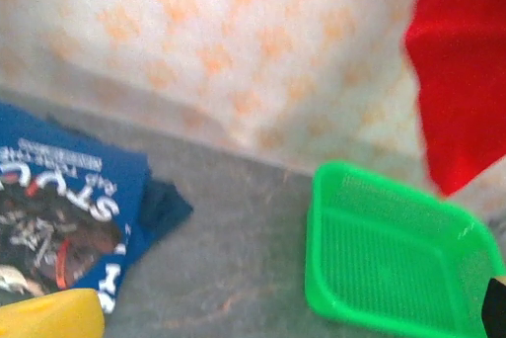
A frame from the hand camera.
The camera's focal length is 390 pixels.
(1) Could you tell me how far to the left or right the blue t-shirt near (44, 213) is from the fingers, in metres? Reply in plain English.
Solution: The arm's lateral step to align the jaws with the blue t-shirt near (44, 213) is 0.277 m left.
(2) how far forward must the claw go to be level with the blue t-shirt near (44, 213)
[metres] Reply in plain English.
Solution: The axial distance from the jaws to the blue t-shirt near (44, 213) is 0.287 m.
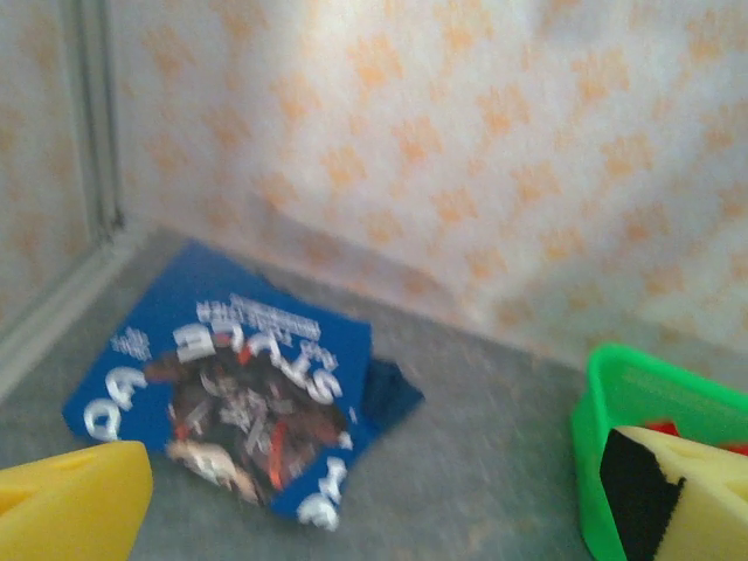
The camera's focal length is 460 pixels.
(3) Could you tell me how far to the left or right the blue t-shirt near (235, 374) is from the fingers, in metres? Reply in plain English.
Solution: The arm's lateral step to align the jaws with the blue t-shirt near (235, 374) is 0.124 m left.
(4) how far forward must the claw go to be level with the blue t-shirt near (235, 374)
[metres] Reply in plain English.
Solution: The axial distance from the jaws to the blue t-shirt near (235, 374) is 0.261 m.
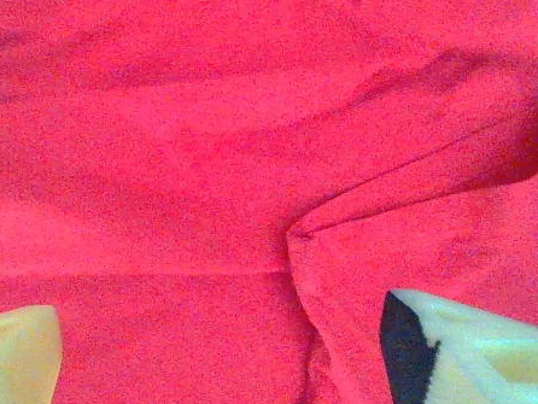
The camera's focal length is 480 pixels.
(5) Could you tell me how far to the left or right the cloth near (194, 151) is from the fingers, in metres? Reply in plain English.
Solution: The arm's lateral step to align the jaws with the cloth near (194, 151) is 0.011 m left.
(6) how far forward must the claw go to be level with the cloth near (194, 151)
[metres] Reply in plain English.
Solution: The axial distance from the jaws to the cloth near (194, 151) is 0.116 m.
